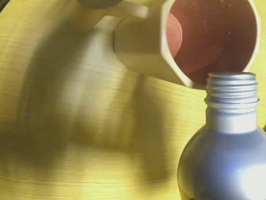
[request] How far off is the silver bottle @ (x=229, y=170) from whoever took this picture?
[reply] 7.1 centimetres.
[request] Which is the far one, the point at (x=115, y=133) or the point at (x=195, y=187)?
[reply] The point at (x=115, y=133).
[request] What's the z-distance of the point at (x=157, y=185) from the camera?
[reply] 29.3 centimetres.
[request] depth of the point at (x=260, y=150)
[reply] 7.2 centimetres.
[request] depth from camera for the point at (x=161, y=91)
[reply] 25.7 centimetres.
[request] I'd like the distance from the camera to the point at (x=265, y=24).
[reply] 28.2 centimetres.
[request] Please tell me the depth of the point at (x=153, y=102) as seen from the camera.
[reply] 25.7 centimetres.
